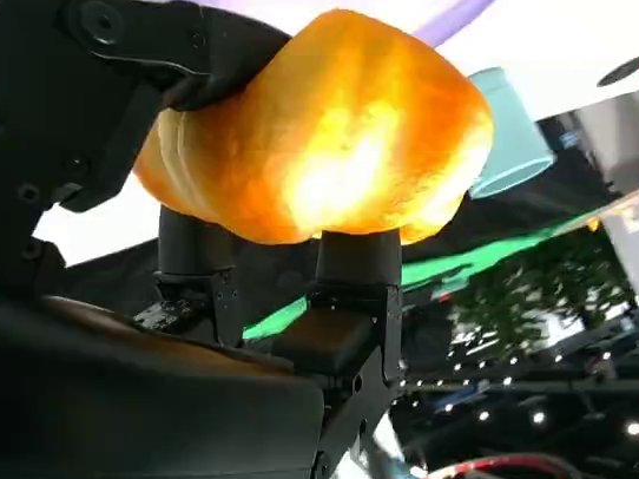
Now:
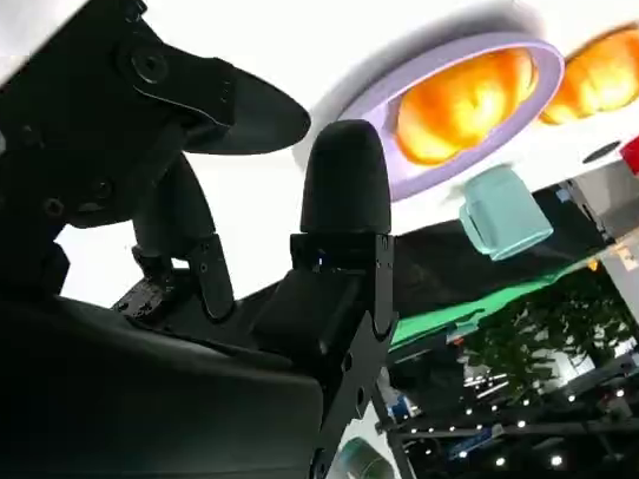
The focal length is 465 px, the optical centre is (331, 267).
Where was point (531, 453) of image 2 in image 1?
[514, 409]
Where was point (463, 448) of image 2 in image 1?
[449, 402]
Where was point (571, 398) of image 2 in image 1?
[558, 358]
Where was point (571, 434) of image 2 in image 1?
[554, 393]
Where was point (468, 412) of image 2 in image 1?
[456, 367]
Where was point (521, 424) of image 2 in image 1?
[507, 381]
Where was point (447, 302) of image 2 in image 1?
[432, 254]
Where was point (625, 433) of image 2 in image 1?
[608, 394]
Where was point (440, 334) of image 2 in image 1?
[425, 289]
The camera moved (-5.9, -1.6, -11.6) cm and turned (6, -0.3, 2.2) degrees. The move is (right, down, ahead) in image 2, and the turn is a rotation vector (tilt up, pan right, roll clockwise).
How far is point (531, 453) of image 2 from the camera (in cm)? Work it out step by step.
In image 1: (514, 409)
Lens distortion: small
Without the rotation = (514, 409) rotated by (-6, 0.3, -2.2) degrees = (530, 457)
Parallax in y = 457 − 453 = 4 px, too small to triangulate
Depth by eye ≈ 409.1 cm
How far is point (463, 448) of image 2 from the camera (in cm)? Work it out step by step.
In image 1: (449, 402)
Lens distortion: small
Without the rotation = (449, 402) rotated by (-6, 0.3, -2.2) degrees = (462, 452)
Parallax in y = 452 − 448 = 4 px, too small to triangulate
Depth by eye ≈ 446.5 cm
